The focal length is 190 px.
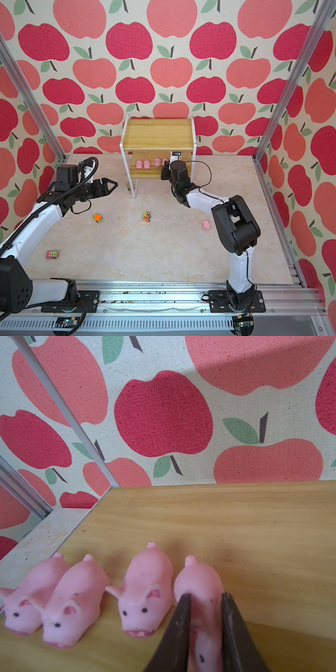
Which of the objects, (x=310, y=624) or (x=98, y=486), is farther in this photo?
(x=98, y=486)

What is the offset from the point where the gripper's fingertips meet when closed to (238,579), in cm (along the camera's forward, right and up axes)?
(2.5, 2.9, 0.0)

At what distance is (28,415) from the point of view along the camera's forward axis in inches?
17.92

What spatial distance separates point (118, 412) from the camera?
36.2 centimetres

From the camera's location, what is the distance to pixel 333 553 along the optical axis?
0.103 metres

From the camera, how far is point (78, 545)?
210 millimetres

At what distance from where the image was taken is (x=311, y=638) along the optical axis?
3.32 inches

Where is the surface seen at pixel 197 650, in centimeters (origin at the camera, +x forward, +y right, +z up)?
(8.1, 1.3, -5.8)

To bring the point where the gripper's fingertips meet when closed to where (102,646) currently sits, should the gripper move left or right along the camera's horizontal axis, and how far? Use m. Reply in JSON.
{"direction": "left", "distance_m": 0.056}

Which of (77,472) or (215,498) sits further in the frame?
(77,472)

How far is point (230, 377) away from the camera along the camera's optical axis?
24.9 centimetres

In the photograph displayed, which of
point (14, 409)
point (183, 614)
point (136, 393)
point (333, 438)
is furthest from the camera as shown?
point (14, 409)

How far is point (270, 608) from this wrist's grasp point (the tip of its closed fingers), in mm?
42

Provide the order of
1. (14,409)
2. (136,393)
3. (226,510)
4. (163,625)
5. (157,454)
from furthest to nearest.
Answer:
(14,409) → (157,454) → (136,393) → (226,510) → (163,625)

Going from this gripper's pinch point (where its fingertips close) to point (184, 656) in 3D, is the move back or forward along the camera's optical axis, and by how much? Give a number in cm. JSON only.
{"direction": "back", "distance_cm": 2.5}

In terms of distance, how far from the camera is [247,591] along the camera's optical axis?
112mm

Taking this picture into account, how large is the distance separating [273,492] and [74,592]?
16.7 centimetres

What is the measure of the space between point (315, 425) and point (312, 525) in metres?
0.201

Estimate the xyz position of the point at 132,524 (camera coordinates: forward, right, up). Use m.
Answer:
(0.201, -0.033, -0.019)

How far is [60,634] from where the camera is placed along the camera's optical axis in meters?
0.127

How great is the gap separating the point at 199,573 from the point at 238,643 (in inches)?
1.68

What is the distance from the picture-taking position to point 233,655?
60mm

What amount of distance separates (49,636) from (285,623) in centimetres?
13.4

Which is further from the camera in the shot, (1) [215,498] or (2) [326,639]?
(1) [215,498]

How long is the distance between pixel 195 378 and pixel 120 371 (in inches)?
4.88

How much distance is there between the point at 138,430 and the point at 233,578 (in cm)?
32.1

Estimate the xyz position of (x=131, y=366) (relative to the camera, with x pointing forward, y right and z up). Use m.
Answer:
(0.301, -0.053, 0.200)
